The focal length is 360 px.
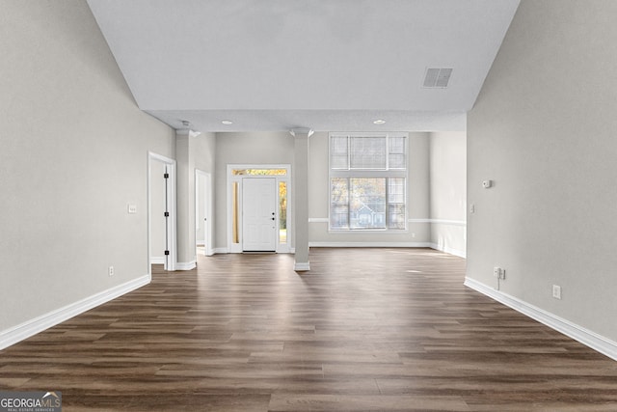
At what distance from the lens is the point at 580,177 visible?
10.1ft

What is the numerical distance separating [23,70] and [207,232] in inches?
241

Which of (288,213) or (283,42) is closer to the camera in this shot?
(283,42)

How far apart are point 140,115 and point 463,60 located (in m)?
4.63

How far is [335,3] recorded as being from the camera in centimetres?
404

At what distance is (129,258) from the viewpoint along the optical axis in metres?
5.12

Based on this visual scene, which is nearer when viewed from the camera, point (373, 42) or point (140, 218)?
point (373, 42)

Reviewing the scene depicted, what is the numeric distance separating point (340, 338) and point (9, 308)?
2.86 m

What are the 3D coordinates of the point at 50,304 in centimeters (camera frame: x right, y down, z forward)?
(-256, 97, 352)

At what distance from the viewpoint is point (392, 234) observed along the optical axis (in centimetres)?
1066

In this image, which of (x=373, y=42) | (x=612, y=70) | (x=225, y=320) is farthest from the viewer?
(x=373, y=42)

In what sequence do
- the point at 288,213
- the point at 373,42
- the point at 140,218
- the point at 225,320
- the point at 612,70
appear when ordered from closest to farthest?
1. the point at 612,70
2. the point at 225,320
3. the point at 373,42
4. the point at 140,218
5. the point at 288,213

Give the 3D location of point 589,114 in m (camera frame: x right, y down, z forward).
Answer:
(2.36, -0.77, 2.99)

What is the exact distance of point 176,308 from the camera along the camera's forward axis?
420 cm

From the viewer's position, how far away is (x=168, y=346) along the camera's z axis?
298cm

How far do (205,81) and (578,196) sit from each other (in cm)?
451

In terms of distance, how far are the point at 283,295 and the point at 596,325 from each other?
326cm

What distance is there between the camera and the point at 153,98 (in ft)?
17.0

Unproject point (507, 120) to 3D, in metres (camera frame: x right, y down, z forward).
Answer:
(2.41, -1.04, 4.30)

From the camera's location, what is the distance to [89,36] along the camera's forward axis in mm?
4133

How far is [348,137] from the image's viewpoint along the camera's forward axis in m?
10.6

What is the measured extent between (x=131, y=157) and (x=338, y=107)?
10.2ft

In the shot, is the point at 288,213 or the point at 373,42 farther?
the point at 288,213
